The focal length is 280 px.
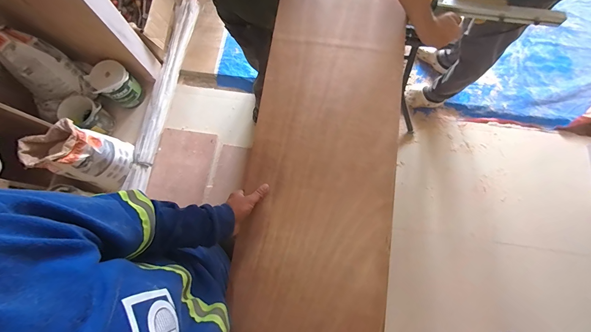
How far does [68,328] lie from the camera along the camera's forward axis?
0.583ft

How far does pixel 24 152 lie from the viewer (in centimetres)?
111.3

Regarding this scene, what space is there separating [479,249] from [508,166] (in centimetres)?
49.0

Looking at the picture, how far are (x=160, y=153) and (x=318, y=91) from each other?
1.129m

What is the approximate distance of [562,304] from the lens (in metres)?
1.375

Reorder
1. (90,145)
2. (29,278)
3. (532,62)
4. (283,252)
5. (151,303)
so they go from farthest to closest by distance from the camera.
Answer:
(532,62) > (90,145) > (283,252) > (151,303) > (29,278)

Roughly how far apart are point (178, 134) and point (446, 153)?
1469mm

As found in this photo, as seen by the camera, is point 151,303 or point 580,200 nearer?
point 151,303

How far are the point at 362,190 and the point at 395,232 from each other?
3.408 feet

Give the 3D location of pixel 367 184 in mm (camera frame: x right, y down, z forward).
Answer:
(155, 41, 604)

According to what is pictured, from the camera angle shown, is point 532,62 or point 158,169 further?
point 532,62

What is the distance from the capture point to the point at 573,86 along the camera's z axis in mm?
1648

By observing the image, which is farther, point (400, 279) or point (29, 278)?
point (400, 279)

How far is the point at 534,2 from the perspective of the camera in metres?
0.832

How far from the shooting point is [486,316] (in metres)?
1.348

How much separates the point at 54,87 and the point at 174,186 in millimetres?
690

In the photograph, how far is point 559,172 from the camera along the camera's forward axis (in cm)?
151.5

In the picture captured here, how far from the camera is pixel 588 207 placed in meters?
1.478

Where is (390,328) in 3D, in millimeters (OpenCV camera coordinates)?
(476, 813, 1399)

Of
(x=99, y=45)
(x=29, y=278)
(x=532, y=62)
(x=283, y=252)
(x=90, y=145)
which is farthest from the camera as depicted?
(x=532, y=62)

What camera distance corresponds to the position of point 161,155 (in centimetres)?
148.7

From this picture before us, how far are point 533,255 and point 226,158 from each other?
1.655m

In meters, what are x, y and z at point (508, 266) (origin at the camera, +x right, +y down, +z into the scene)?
(1.060, 0.499, 1.392)
